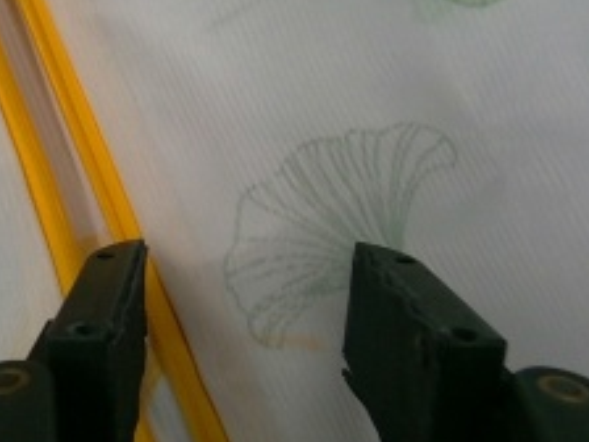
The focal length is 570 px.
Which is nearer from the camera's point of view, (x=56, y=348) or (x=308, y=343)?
(x=56, y=348)

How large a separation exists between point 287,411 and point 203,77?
0.218ft

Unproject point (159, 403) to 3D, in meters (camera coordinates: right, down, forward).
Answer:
(-0.025, 0.033, 0.101)

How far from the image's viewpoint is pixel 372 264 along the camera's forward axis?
86mm

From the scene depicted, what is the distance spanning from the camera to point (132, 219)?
10.7 centimetres

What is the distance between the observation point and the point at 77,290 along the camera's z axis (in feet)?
0.239

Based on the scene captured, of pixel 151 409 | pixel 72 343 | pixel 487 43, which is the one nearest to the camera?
pixel 72 343

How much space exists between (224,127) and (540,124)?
61 mm

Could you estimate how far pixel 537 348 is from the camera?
111 mm

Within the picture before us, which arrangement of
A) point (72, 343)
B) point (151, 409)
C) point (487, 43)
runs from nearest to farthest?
1. point (72, 343)
2. point (151, 409)
3. point (487, 43)

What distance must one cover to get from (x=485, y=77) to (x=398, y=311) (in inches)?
2.55

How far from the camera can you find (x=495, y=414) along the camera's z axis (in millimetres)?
69

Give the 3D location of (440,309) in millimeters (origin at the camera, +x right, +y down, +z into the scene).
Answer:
(17, 11, 74)

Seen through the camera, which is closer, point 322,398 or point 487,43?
point 322,398

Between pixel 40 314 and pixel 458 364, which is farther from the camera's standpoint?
pixel 40 314

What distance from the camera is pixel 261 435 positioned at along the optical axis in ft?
0.331

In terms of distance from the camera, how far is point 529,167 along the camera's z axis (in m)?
0.119

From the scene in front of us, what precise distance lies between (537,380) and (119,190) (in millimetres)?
75

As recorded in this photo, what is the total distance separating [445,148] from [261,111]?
0.118 feet

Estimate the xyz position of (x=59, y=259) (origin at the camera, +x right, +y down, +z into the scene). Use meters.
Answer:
(-0.044, 0.007, 0.103)

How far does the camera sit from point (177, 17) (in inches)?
4.61

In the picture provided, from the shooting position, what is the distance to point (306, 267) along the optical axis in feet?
0.356
